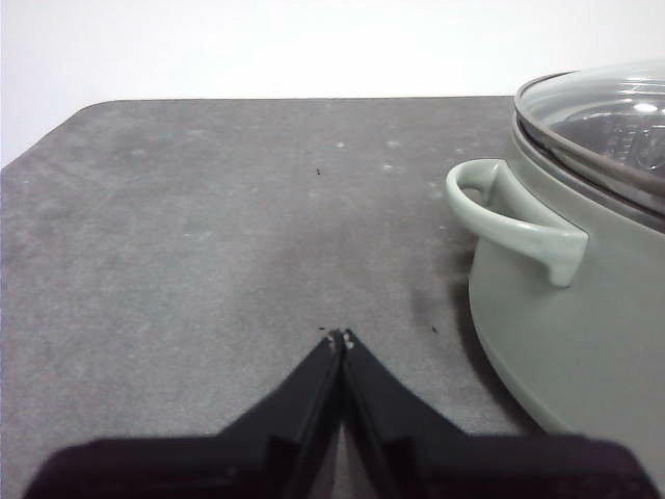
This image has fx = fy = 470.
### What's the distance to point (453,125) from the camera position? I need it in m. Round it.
0.64

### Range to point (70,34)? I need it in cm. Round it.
68

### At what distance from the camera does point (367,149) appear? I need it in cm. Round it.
57

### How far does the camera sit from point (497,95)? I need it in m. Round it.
0.76

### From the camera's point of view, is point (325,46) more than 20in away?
yes

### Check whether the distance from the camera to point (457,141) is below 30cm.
no

